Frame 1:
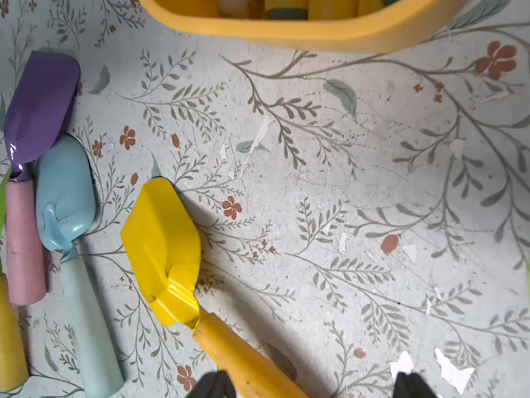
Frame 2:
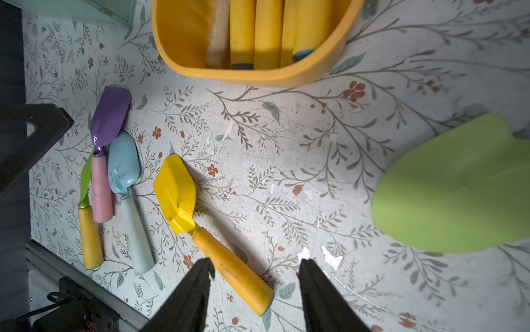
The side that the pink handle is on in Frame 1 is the left.
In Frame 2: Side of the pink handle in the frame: left.
